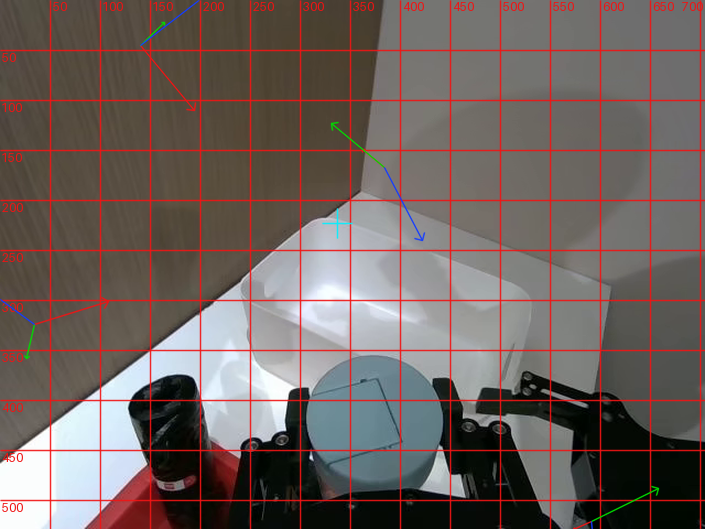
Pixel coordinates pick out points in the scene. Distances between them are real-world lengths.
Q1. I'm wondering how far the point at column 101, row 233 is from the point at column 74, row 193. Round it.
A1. approximately 2 inches

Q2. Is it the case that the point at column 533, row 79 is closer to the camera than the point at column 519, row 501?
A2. no

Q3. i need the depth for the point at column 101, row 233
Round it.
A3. approximately 16 inches

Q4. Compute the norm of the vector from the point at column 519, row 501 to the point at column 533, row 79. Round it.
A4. approximately 25 inches

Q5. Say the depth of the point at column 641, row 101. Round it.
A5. approximately 23 inches

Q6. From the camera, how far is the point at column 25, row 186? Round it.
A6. approximately 14 inches

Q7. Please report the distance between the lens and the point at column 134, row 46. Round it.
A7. approximately 15 inches

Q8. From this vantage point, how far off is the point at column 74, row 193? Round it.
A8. approximately 15 inches

